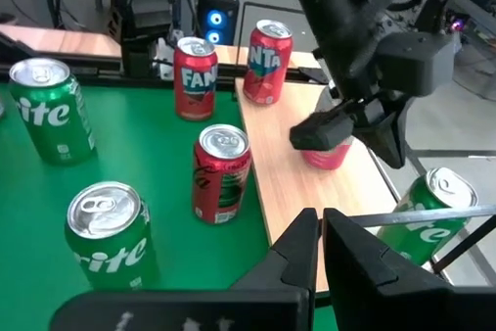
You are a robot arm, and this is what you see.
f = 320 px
**Question:** Suppose a light puff of air blows the green can seen at (46, 92) slightly toward the camera's right. Do the green can seen at (46, 92) and the red cola can seen at (222, 159) end up closer together or further apart?
**Answer:** closer together

**Question:** Which has fewer pixel columns between it and the image's left edge: the green can seen at (46, 92) or the red cola can seen at (222, 159)?
**Answer:** the green can

**Question:** Using the usual image convention with the origin at the top-left corner, which has a greater row index: the red cola can seen at (222, 159) or the green can seen at (46, 92)?
**Answer:** the red cola can

